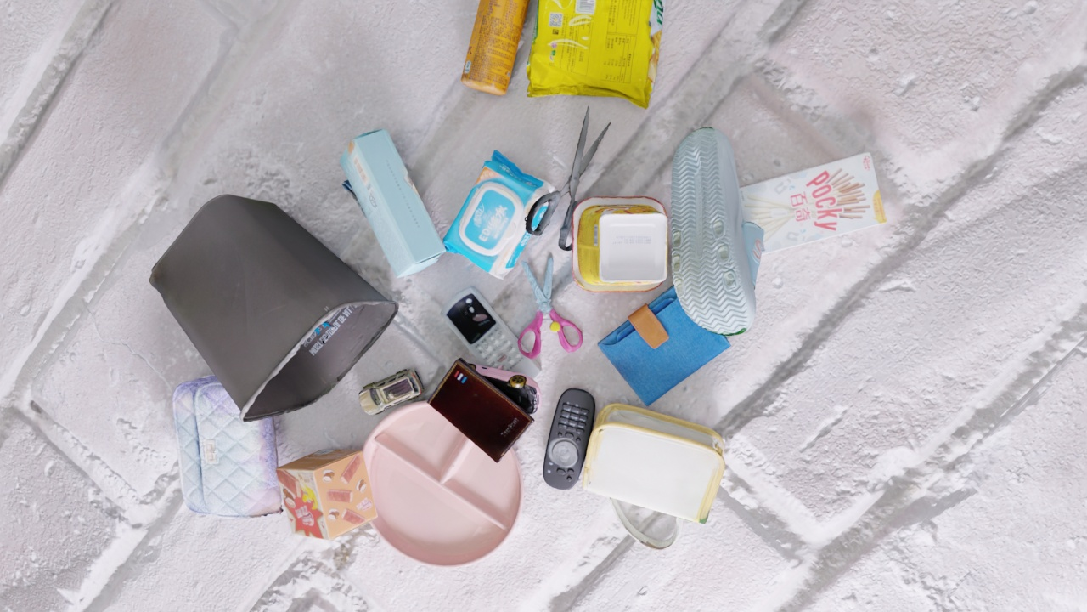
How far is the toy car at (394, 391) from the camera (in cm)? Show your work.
Edges: (359, 404), (420, 379)
Real size ~ 8.7 cm
Size in the image = sqrt((420 - 359)**2 + (404 - 379)**2) = 66 px
Focal length ~ 780 px
Distance from the camera = focal length * real size / size in the image = 780 * 8.7 / 66 = 102.8 cm
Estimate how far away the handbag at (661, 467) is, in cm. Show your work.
Edges: (585, 459), (715, 497)
Real size ~ 17.1 cm
Size in the image = sqrt((715 - 585)**2 + (497 - 459)**2) = 135 px
Distance from the camera = focal length * real size / size in the image = 780 * 17.1 / 135 = 98.8 cm
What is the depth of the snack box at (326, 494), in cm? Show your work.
Edges: (282, 505), (369, 485)
Real size ~ 11.8 cm
Size in the image = sqrt((369 - 282)**2 + (505 - 485)**2) = 89 px
Distance from the camera = focal length * real size / size in the image = 780 * 11.8 / 89 = 103.4 cm
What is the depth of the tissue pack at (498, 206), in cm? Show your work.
Edges: (524, 172), (474, 264)
Real size ~ 12.9 cm
Size in the image = sqrt((524 - 474)**2 + (264 - 172)**2) = 105 px
Distance from the camera = focal length * real size / size in the image = 780 * 12.9 / 105 = 95.8 cm
